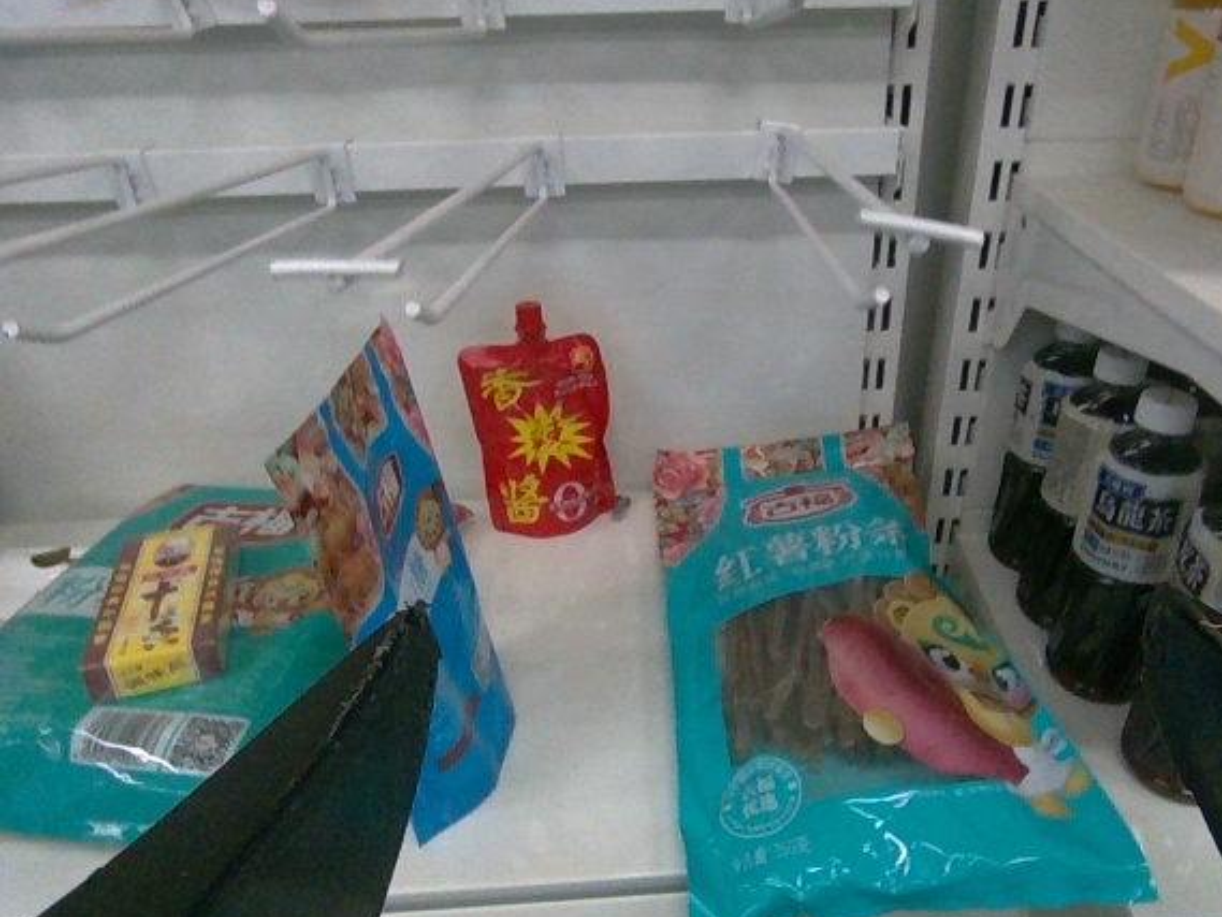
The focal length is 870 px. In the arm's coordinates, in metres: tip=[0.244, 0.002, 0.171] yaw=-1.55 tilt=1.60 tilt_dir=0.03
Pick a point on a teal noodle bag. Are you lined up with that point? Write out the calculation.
Teal noodle bag: pixel (870, 675)
Spot straight below the gripper: below the picture
Offset right in the picture ≈ 0.073 m
Offset up in the picture ≈ 0.256 m
Picture right, in the arm's axes = (cos(yaw), sin(yaw)) = (cos(-1.55), sin(-1.55)) = (0.021, -1.000)
Picture up, in the arm's axes = (-sin(yaw), cos(yaw)) = (1.000, 0.021)
Move = offset right × picture right + offset up × picture up = 0.073 × (0.021, -1.000) + 0.256 × (1.000, 0.021) = (0.258, -0.068) m
Goal = tip + move = (0.244, 0.002) + (0.258, -0.068) = (0.502, -0.066) m
Length of the move = √(0.258² + (-0.068)²) = 0.267 m
Lined up (within 0.02 m)? 0.267 ≥ 0.02, so no
